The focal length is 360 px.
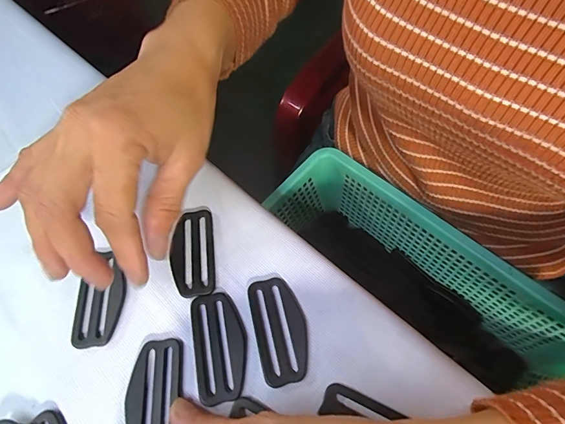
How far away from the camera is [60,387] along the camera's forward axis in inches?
7.86

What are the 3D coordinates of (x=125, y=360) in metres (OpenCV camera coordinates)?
(-0.089, 0.084, 0.205)

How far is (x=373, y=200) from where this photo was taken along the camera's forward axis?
36.5 centimetres

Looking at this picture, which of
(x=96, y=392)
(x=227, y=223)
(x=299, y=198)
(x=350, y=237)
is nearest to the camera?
(x=96, y=392)

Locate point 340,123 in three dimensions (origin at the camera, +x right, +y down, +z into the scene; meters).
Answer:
(0.066, -0.102, 0.412)

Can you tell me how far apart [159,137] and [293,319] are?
0.125 meters

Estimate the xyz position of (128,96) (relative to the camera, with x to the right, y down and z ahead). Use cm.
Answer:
(-7.1, -5.3, 16.5)

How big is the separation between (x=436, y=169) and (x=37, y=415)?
11.84 inches

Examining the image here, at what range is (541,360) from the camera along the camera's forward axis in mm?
327

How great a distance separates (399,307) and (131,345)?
269 mm

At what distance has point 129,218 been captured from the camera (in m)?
0.169

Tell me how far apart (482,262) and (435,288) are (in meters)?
0.080

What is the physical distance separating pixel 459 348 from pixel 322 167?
224mm

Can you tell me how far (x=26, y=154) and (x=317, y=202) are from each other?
0.284m

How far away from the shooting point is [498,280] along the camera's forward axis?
304 millimetres

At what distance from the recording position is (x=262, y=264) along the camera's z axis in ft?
0.751

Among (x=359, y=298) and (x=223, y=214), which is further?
(x=223, y=214)

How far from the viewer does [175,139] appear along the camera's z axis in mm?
181

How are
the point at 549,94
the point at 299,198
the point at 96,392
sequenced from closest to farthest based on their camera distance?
the point at 549,94
the point at 96,392
the point at 299,198

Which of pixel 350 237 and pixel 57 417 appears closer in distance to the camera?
pixel 57 417

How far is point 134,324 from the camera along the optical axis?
215 millimetres

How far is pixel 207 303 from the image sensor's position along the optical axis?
0.711ft

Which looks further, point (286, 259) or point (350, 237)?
point (350, 237)
